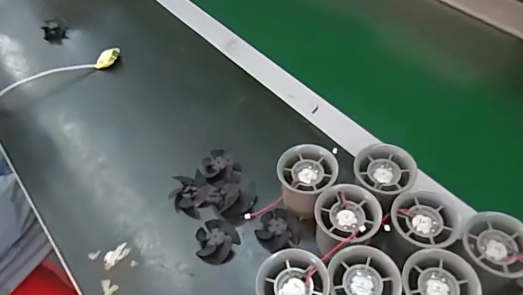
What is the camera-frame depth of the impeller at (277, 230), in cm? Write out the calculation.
Edges: (254, 230), (300, 230)
Actual size across the view ≈ 4.6 cm
Size in pixels = 300 - 254 = 46 px
Focal length ≈ 420 px
Distance = focal length · actual size / size in pixels = 420 · 4.6 / 46 = 42.0 cm
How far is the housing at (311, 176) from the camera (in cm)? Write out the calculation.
Edges: (307, 144), (307, 218)
Actual size across the view ≈ 7.3 cm
Size in pixels = 218 - 144 = 74 px
Distance = focal length · actual size / size in pixels = 420 · 7.3 / 74 = 41.4 cm
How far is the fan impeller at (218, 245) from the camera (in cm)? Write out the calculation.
Edges: (217, 219), (217, 265)
Actual size across the view ≈ 4.5 cm
Size in pixels = 265 - 219 = 46 px
Distance = focal length · actual size / size in pixels = 420 · 4.5 / 46 = 41.1 cm
